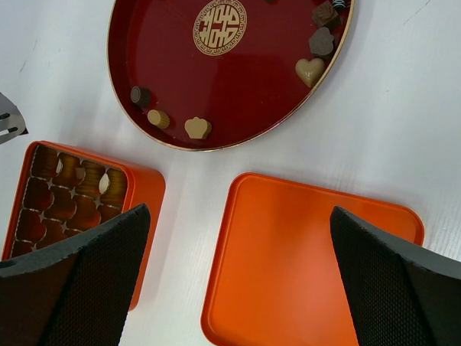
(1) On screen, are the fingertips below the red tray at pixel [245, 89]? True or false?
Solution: True.
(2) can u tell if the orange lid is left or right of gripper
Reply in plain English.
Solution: To line up with the orange lid, the gripper must shift right.
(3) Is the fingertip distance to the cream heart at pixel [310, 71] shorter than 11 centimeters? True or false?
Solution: False.
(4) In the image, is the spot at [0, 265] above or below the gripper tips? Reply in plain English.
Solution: The spot at [0, 265] appears below the gripper tips in the image.
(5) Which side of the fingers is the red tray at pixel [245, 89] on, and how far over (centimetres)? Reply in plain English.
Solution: Measured sideways from the fingers, the position of the red tray at pixel [245, 89] is 0.3 centimeters right.
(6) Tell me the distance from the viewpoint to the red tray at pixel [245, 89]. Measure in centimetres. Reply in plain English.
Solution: Seen from the camera, the red tray at pixel [245, 89] lies at a depth of 32.8 centimeters.
